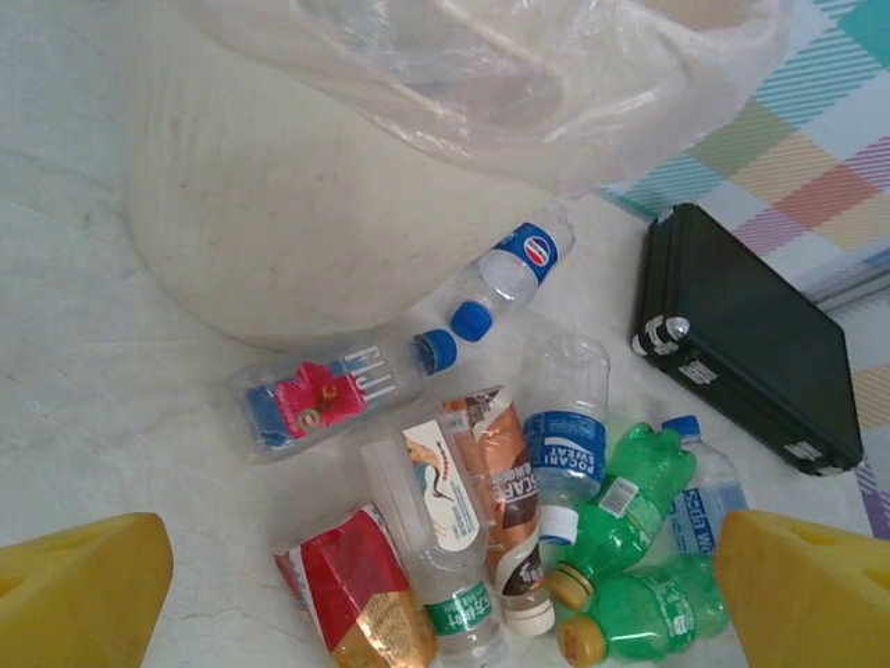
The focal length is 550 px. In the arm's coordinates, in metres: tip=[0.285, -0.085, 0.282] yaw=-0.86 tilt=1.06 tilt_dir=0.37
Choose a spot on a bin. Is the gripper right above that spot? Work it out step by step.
Bin: at (266, 209)
Spot straight below the gripper: (186, 610)
Offset right in the image: about -0.022 m (measured in the arm's xy plane; from this camera angle, the point appears right of the landing spot)
Offset up in the image: about 0.148 m
Image right, in the arm's axes = (cos(yaw), sin(yaw)) = (cos(-0.86), sin(-0.86)) = (0.652, -0.758)
Image up, in the arm's axes = (-sin(yaw), cos(yaw)) = (0.758, 0.652)
Move = offset right * image right + offset up * image up = -0.022 * (0.652, -0.758) + 0.148 * (0.758, 0.652) = (0.098, 0.113) m
New position = tip + move = (0.285, -0.085) + (0.098, 0.113) = (0.383, 0.028) m
Length of the move = sqrt(0.098^2 + 0.113^2) = 0.150 m
Lined up (within 0.02 m)? 0.150 >= 0.02, so no
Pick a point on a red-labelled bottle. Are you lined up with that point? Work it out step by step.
Red-labelled bottle: at (327, 397)
Spot straight below the gripper: (186, 610)
Offset right in the image: about 0.047 m
Offset up in the image: about 0.111 m
Image right, in the arm's axes = (cos(yaw), sin(yaw)) = (cos(-0.86), sin(-0.86)) = (0.652, -0.758)
Image up, in the arm's axes = (-sin(yaw), cos(yaw)) = (0.758, 0.652)
Move = offset right * image right + offset up * image up = 0.047 * (0.652, -0.758) + 0.111 * (0.758, 0.652) = (0.115, 0.037) m
New position = tip + move = (0.285, -0.085) + (0.115, 0.037) = (0.400, -0.048) m
Length of the move = sqrt(0.115^2 + 0.037^2) = 0.121 m
Lined up (within 0.02 m)? 0.121 >= 0.02, so no
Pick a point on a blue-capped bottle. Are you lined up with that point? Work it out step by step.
Blue-capped bottle: at (508, 272)
Spot straight below the gripper: (186, 610)
Offset right in the image: about 0.187 m
Offset up in the image: about 0.249 m
Image right, in the arm's axes = (cos(yaw), sin(yaw)) = (cos(-0.86), sin(-0.86)) = (0.652, -0.758)
Image up, in the arm's axes = (-sin(yaw), cos(yaw)) = (0.758, 0.652)
Move = offset right * image right + offset up * image up = 0.187 * (0.652, -0.758) + 0.249 * (0.758, 0.652) = (0.311, 0.021) m
New position = tip + move = (0.285, -0.085) + (0.311, 0.021) = (0.596, -0.064) m
Length of the move = sqrt(0.311^2 + 0.021^2) = 0.312 m
Lined up (within 0.02 m)? 0.312 >= 0.02, so no
